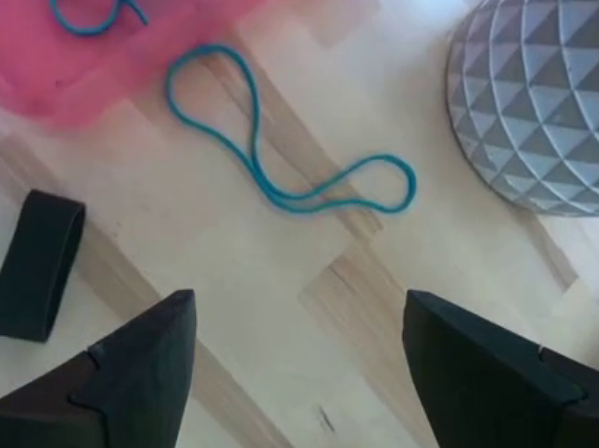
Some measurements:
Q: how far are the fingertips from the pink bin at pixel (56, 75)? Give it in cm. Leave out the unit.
15.6

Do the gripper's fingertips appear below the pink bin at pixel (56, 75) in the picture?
yes

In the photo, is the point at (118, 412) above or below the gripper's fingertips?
below

